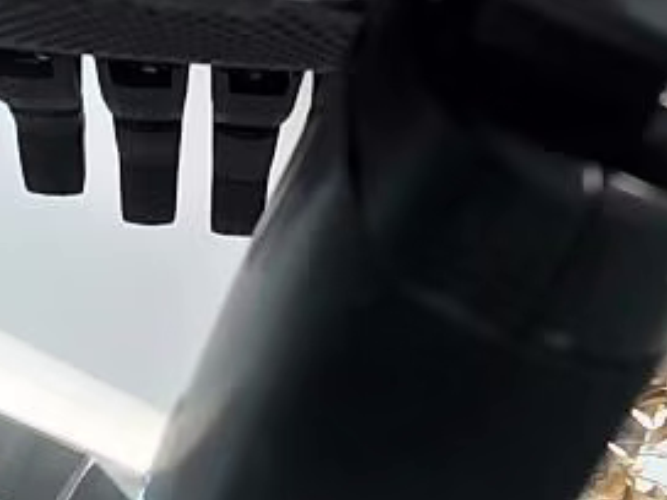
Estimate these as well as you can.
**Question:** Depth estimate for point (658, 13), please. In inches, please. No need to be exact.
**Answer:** 2 inches

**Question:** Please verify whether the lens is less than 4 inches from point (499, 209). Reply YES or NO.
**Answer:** YES

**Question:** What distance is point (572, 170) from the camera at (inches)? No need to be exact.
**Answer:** 2 inches

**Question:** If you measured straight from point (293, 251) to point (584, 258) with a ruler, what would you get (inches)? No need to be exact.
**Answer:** 1 inch

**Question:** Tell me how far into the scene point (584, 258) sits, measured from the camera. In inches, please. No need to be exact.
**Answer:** 2 inches

